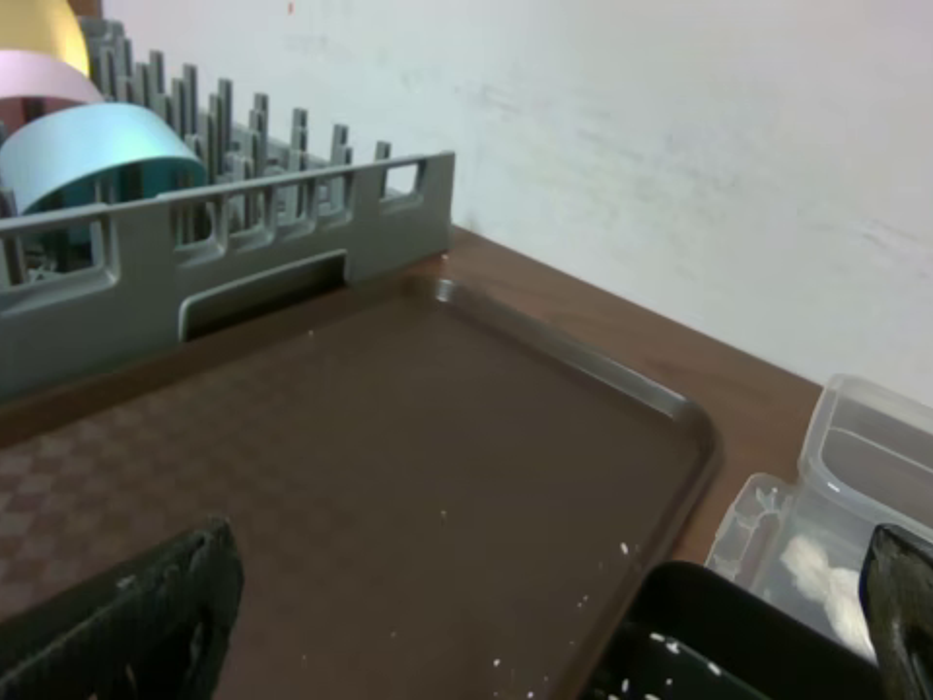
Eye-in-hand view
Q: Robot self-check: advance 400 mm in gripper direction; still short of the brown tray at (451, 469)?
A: No
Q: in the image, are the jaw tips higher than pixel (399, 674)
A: Yes
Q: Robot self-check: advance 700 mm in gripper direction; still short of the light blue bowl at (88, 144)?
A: No
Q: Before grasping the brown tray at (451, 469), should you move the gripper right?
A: No
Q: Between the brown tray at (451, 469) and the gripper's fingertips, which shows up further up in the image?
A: The brown tray at (451, 469)
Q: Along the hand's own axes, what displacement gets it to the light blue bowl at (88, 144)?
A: Left 268 mm, up 27 mm, forward 308 mm
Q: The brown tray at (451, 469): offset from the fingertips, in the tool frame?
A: Left 54 mm, down 144 mm, forward 230 mm
